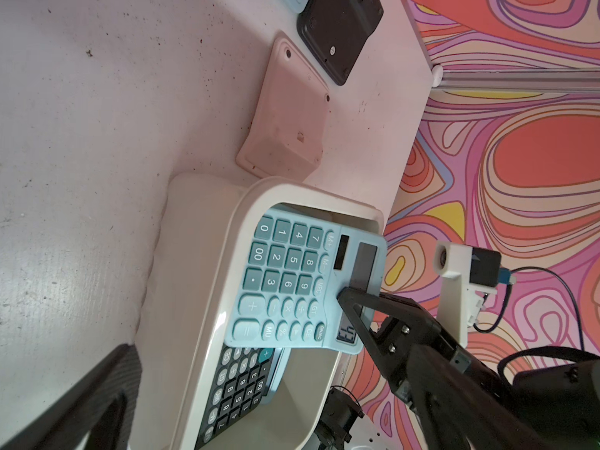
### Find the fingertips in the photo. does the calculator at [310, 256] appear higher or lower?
higher

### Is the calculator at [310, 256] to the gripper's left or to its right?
right

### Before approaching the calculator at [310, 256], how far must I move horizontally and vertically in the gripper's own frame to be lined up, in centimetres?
right: 2.2 centimetres / down: 5.9 centimetres

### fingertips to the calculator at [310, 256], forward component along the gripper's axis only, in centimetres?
14.6 centimetres

